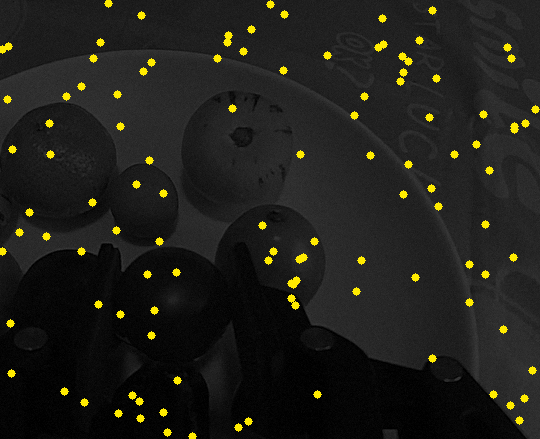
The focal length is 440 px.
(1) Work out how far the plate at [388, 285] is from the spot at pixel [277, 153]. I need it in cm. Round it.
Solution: 7 centimeters
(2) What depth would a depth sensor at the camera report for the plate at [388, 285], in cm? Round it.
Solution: 16 centimeters
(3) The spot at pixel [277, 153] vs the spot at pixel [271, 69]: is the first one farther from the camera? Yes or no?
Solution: no
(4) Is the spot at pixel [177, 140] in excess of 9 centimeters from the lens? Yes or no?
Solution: yes
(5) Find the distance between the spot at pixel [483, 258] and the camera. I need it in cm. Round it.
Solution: 19 centimeters
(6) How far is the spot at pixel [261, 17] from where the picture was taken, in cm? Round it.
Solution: 28 centimeters
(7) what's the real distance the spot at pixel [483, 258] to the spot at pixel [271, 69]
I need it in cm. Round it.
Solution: 16 centimeters
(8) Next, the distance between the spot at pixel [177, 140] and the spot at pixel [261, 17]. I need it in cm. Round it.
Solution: 14 centimeters
